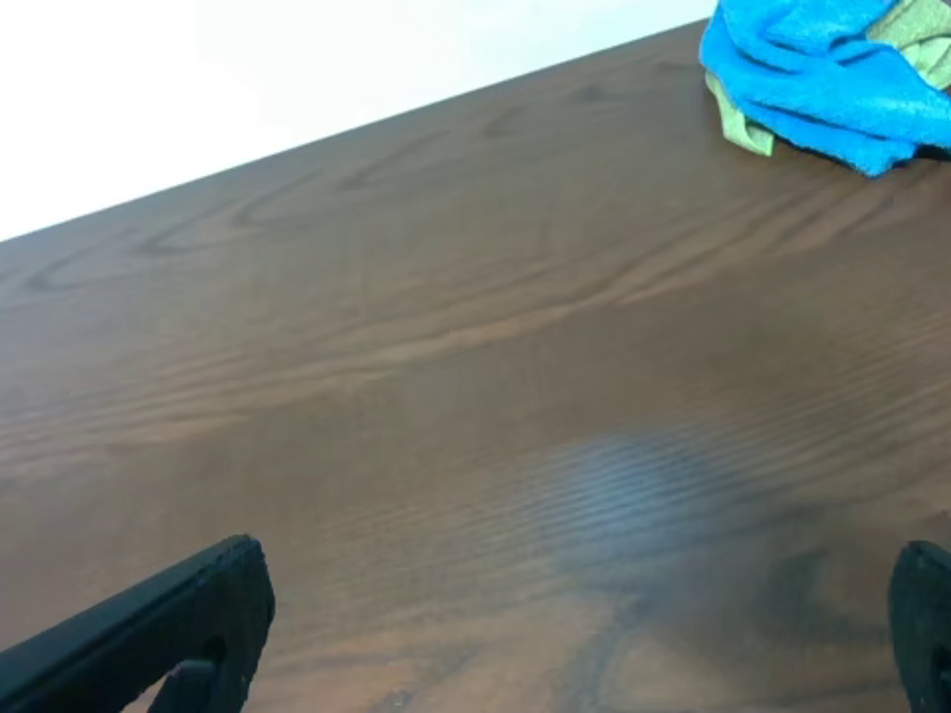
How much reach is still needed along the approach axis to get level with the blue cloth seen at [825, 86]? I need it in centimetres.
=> 39.3 centimetres.
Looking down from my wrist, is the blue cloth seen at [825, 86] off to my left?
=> No.
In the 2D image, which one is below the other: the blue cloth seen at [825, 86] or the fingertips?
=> The fingertips.
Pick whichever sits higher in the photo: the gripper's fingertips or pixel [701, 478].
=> Pixel [701, 478].
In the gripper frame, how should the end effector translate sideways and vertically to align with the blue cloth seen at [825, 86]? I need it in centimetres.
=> 16.7 centimetres right, then 5.7 centimetres up.
